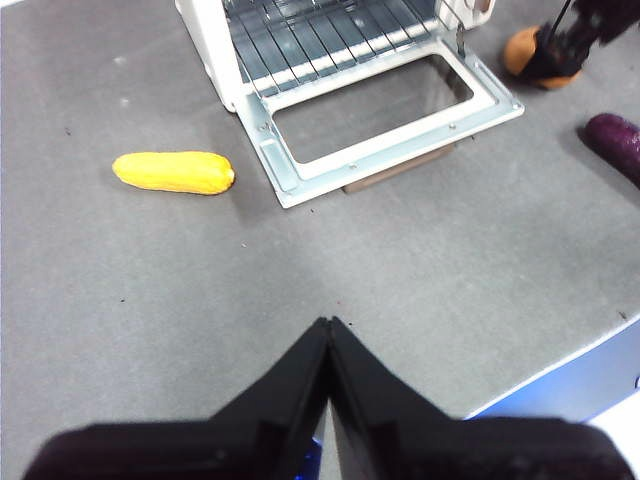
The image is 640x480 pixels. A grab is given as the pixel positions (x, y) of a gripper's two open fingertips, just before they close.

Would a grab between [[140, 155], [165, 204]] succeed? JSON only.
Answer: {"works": true}

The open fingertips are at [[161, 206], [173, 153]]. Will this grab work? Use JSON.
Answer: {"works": true}

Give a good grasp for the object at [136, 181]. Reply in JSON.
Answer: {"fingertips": [[184, 209], [205, 150]]}

